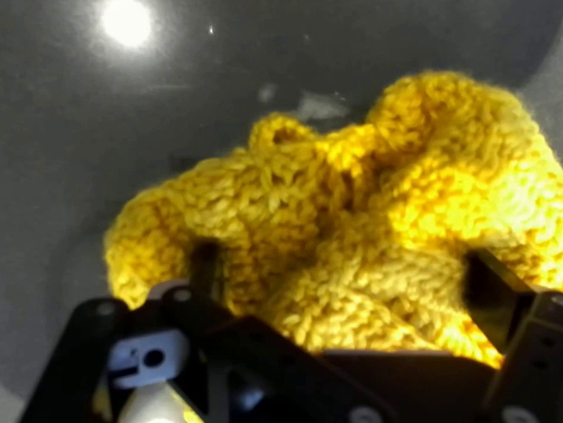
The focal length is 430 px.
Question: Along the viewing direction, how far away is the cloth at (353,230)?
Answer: around 13.6 centimetres

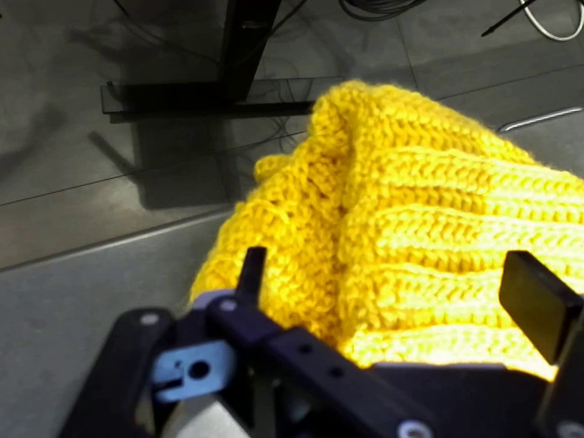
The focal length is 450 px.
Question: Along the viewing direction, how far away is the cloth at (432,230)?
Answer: around 17.4 centimetres

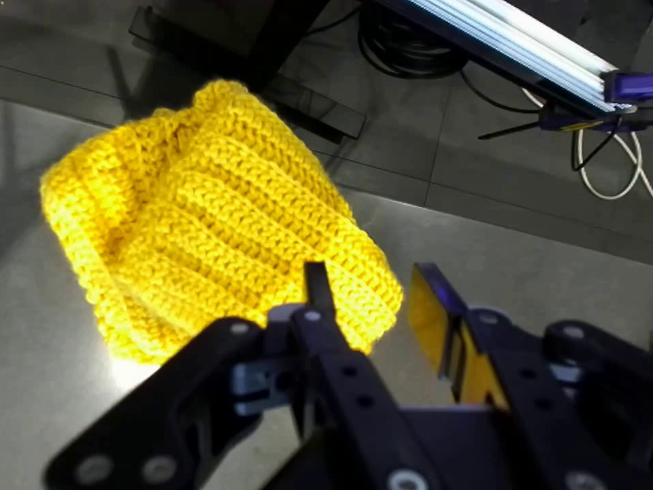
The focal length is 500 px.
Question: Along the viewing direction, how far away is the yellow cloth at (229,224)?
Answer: around 26.6 centimetres

